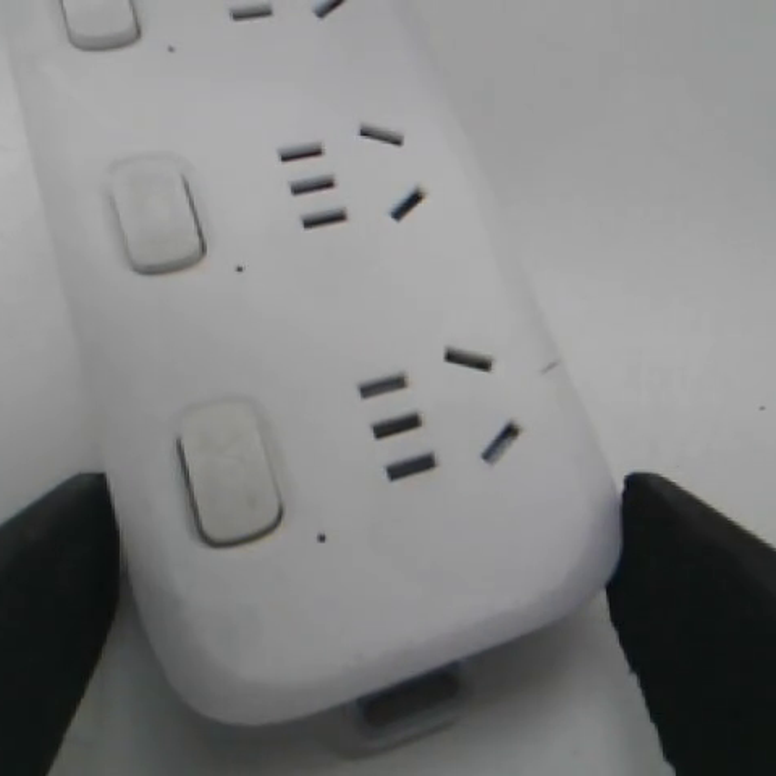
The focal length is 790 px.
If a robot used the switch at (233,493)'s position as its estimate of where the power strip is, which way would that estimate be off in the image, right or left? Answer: left
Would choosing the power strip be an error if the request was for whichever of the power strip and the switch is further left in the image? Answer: yes
